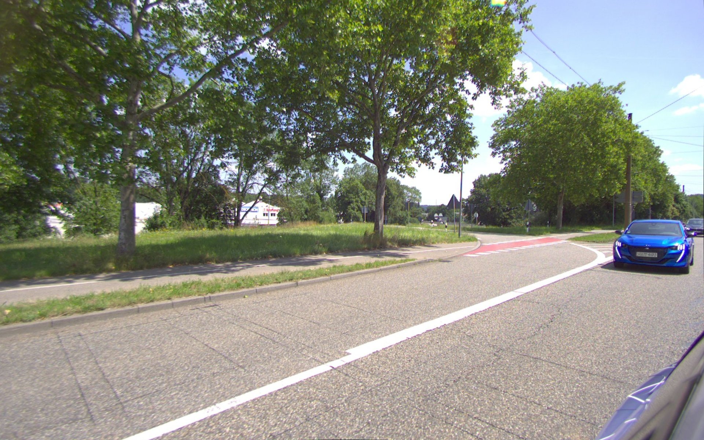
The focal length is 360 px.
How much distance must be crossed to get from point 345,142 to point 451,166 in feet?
21.2

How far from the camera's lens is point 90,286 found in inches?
265

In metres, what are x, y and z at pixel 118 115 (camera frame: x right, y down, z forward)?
(-5.13, -2.17, 8.18)

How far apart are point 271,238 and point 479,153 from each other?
470 inches

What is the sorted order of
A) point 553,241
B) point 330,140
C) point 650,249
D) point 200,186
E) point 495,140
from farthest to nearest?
point 200,186, point 495,140, point 553,241, point 330,140, point 650,249

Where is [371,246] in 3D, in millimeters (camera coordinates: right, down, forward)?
(1039, 1223, 15284)

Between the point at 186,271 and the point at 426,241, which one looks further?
the point at 426,241

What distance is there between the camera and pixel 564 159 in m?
32.6

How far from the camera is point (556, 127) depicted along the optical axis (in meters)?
35.8

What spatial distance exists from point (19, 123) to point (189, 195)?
31586 millimetres

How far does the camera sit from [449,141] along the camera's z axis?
19342mm

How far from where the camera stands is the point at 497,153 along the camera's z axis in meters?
37.3

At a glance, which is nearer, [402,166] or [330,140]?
[330,140]

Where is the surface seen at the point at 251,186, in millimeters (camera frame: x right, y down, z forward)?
(-12943, -3854, 49007)

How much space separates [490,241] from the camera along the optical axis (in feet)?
69.4

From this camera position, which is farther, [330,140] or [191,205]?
[191,205]

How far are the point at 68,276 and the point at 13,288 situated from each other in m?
1.38

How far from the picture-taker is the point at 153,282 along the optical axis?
7.16m

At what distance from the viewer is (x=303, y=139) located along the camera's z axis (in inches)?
680

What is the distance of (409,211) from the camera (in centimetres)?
3943

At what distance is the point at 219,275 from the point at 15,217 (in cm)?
3955

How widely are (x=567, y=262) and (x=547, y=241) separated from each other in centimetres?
1079

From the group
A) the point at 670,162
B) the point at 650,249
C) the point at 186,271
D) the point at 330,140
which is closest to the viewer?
the point at 186,271
